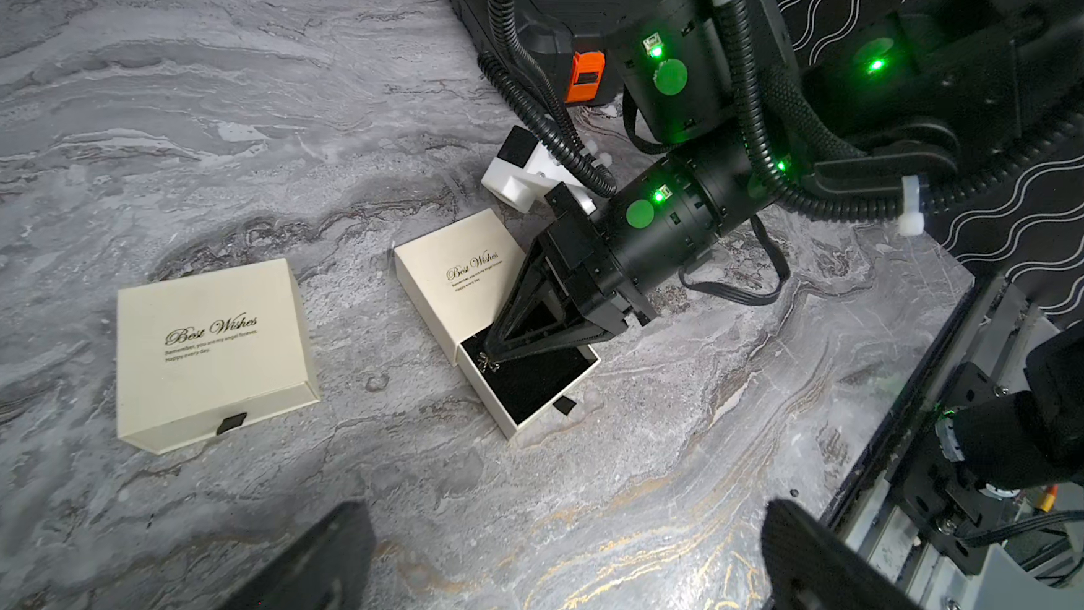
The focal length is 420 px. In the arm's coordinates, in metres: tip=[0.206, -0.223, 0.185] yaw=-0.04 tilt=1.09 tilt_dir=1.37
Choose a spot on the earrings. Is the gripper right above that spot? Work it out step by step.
Earrings: at (487, 364)
Where the gripper would land: (483, 565)
Error right in the image ≈ -0.011 m
Error up in the image ≈ 0.104 m
Image right, in the arm's axes = (cos(yaw), sin(yaw)) = (cos(-0.04), sin(-0.04)) = (0.999, -0.040)
Image up, in the arm's axes = (-sin(yaw), cos(yaw)) = (0.040, 0.999)
Move = error right × image right + error up × image up = -0.011 × (0.999, -0.040) + 0.104 × (0.040, 0.999) = (-0.007, 0.104) m
New position = tip + move = (0.206, -0.223) + (-0.007, 0.104) = (0.199, -0.119) m
Distance to move = √((-0.007)² + 0.104²) = 0.104 m
Lined up (within 0.02 m)? 0.104 ≥ 0.02, so no
